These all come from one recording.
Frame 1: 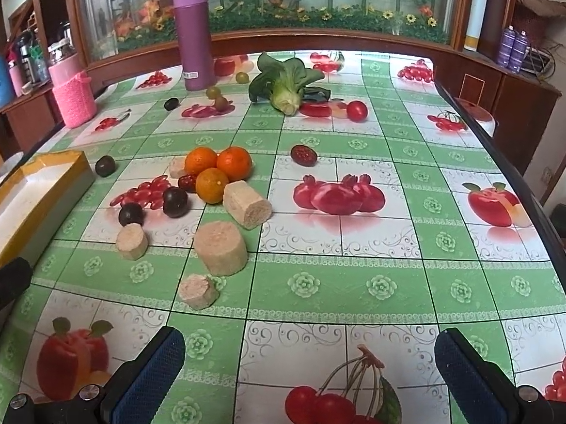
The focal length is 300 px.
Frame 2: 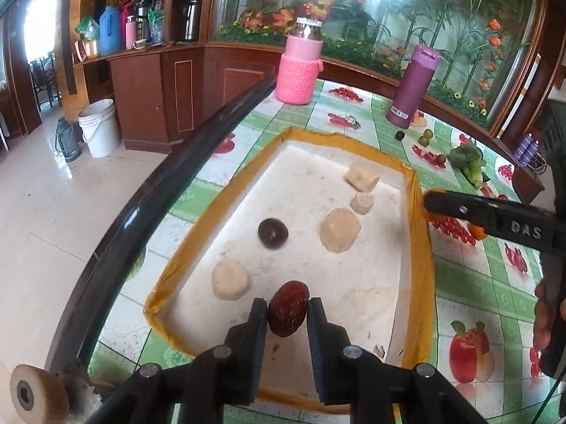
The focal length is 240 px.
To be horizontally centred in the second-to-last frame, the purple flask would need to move right.
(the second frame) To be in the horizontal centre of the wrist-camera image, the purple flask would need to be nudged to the left.
